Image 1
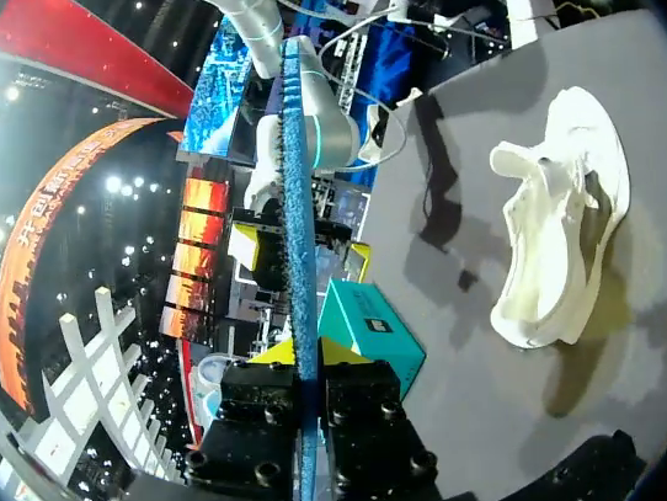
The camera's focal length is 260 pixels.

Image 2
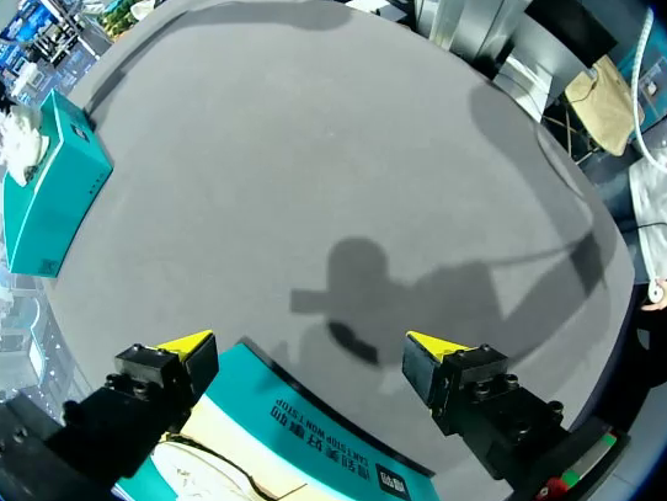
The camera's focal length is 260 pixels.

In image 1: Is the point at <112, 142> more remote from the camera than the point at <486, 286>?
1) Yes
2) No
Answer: 1
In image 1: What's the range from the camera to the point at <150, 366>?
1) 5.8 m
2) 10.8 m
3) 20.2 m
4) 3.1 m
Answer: 1
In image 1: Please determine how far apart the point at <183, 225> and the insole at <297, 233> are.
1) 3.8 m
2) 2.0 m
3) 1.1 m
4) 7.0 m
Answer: 4
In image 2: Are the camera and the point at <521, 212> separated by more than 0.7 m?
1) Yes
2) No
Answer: 2
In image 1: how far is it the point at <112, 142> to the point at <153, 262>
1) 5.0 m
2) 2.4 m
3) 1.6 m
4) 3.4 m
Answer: 4
